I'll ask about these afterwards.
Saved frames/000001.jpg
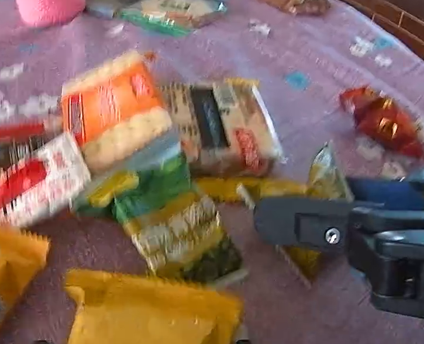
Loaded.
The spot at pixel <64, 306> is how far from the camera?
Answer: 13.0 centimeters
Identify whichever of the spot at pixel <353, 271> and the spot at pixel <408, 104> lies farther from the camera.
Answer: The spot at pixel <408, 104>
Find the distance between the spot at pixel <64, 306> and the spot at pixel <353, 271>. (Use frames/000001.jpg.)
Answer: 13.4 centimeters
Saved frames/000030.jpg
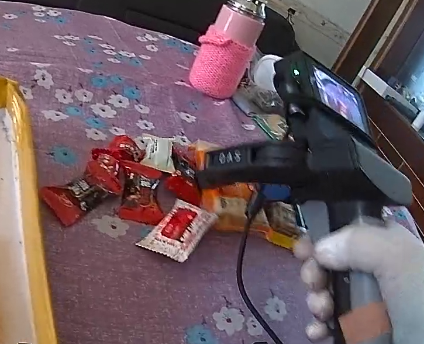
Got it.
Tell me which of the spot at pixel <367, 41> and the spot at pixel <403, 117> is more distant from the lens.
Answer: The spot at pixel <367, 41>
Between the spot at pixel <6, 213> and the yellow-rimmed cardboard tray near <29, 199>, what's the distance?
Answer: 3.6 centimeters
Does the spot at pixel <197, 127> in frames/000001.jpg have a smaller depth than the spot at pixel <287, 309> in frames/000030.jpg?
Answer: Yes
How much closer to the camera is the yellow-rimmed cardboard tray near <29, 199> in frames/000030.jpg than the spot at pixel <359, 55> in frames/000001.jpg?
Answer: 15.3 centimeters
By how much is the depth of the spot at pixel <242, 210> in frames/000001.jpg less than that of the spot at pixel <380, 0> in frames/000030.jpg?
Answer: 134.7 centimeters
